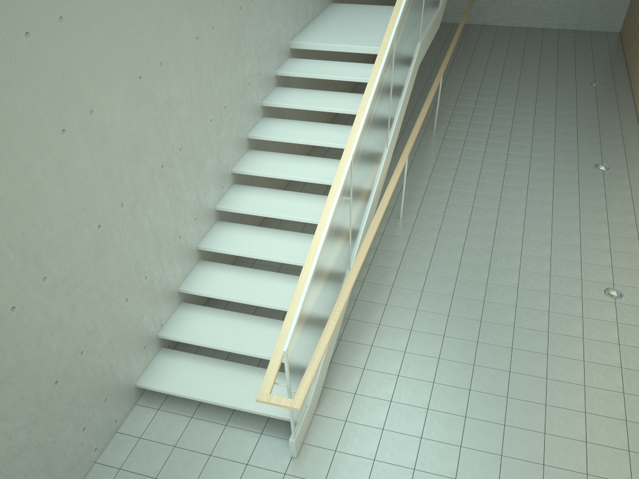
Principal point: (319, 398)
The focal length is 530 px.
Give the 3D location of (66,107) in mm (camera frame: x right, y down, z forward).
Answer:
(-1556, -1788, 3261)

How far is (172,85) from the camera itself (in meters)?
4.26

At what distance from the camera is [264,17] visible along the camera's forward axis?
5579mm

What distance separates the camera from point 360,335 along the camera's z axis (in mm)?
5224

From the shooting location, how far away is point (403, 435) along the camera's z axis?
174 inches

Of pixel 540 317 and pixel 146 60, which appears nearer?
pixel 146 60

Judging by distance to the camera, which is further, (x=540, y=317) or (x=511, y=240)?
(x=511, y=240)

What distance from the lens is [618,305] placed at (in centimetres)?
542

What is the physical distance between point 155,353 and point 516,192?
516 cm

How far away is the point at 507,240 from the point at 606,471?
3223mm

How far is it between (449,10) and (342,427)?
39.1 ft

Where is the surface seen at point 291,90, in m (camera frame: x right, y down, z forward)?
(-0.32, -3.55, 6.12)

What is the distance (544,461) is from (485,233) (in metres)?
3.29

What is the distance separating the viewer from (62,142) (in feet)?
10.8

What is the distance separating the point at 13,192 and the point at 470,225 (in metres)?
5.07

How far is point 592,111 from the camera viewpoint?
8630 mm

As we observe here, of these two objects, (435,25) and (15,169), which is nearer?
(15,169)

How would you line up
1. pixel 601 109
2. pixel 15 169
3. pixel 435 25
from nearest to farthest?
pixel 15 169 < pixel 435 25 < pixel 601 109

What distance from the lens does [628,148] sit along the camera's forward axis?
7.72m

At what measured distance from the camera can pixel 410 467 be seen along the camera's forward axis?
165 inches

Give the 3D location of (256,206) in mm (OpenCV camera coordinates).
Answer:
(-639, -1939, 5351)

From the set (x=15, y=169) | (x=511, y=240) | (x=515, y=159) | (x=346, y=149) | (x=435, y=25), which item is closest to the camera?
(x=15, y=169)

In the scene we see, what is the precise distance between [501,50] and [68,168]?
34.7ft
